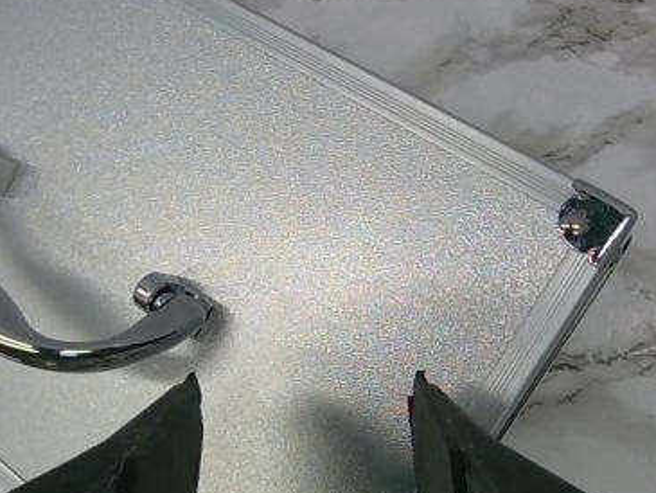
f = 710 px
Between the spot at pixel (36,80) and the spot at pixel (372,312), the greater distance from the camera belongs to the spot at pixel (36,80).
Between the spot at pixel (585,36) and the spot at pixel (203,213), the greater distance from the camera belongs to the spot at pixel (585,36).
Between the spot at pixel (35,288) and the spot at pixel (475,202), the greater distance from the camera belongs to the spot at pixel (35,288).
distance from the spot at pixel (372,312) to the spot at pixel (585,36) is roughly twenty-two centimetres
In this image, the depth of the spot at pixel (31,249) is roughly twenty-one centimetres.
